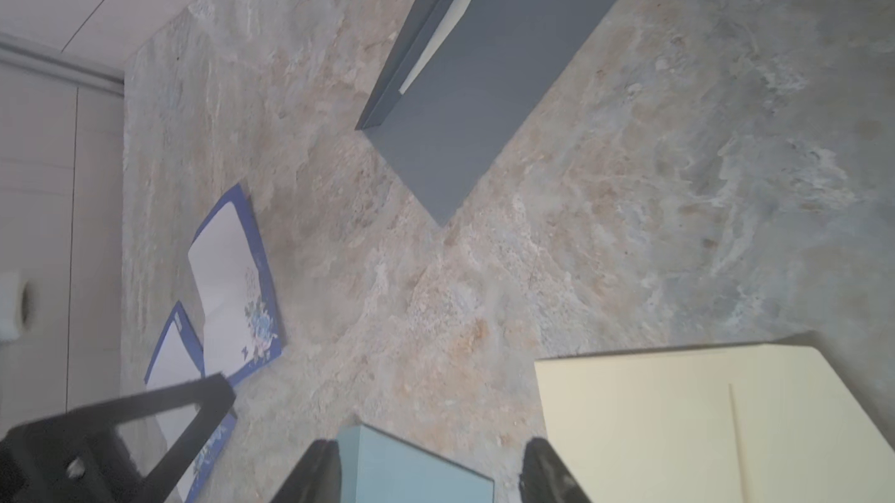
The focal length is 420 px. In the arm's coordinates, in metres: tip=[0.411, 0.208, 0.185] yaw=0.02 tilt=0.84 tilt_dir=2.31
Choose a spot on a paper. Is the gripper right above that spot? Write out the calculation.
Paper: at (229, 266)
Going straight down, the gripper lands at: (613, 350)
Error right in the picture ≈ -0.373 m
Error up in the picture ≈ 0.044 m
Picture right, in the arm's axes = (cos(yaw), sin(yaw)) = (cos(0.02), sin(0.02)) = (1.000, 0.020)
Picture up, in the arm's axes = (-sin(yaw), cos(yaw)) = (-0.020, 1.000)
Move = error right · picture right + error up · picture up = -0.373 · (1.000, 0.020) + 0.044 · (-0.020, 1.000) = (-0.374, 0.037) m
Goal = tip + move = (0.411, 0.208) + (-0.374, 0.037) = (0.037, 0.245) m
Distance to move = √((-0.374)² + 0.037²) = 0.376 m
Lined up (within 0.02 m)? 0.376 ≥ 0.02, so no
